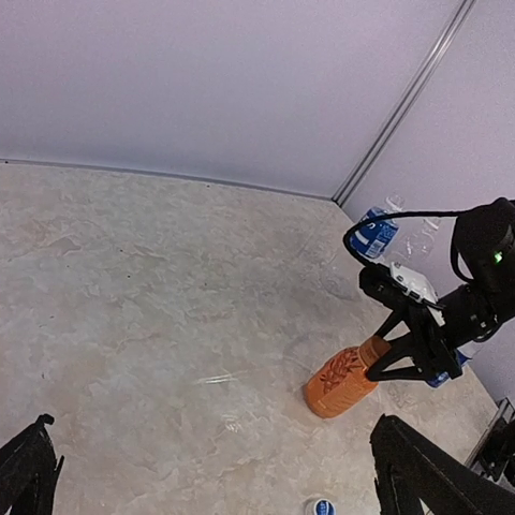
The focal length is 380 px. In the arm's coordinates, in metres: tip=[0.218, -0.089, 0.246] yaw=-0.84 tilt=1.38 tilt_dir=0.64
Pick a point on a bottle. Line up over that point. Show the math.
Bottle: at (339, 385)
Going straight down, the gripper lands: below the image
Error right in the image ~ 0.251 m
Error up in the image ~ 0.182 m
Image right, in the arm's axes = (cos(yaw), sin(yaw)) = (cos(-0.84), sin(-0.84)) = (0.667, -0.745)
Image up, in the arm's axes = (-sin(yaw), cos(yaw)) = (0.745, 0.667)
Move = error right * image right + error up * image up = 0.251 * (0.667, -0.745) + 0.182 * (0.745, 0.667) = (0.303, -0.066) m
Target = tip + move = (0.218, -0.089) + (0.303, -0.066) = (0.521, -0.155) m
Distance to move = sqrt(0.303**2 + (-0.066)**2) = 0.310 m
Lined up already (within 0.02 m)? 0.310 >= 0.02, so no
